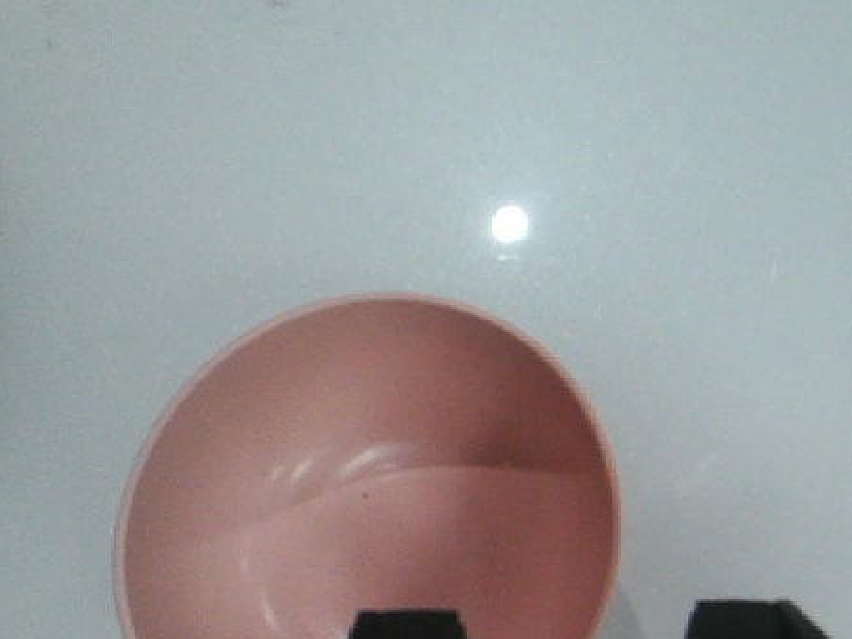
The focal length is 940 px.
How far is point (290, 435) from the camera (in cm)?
28.0
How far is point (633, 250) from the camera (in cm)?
33.1
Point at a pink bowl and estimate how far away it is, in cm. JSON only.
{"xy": [384, 453], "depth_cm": 29.1}
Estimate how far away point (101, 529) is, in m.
0.308
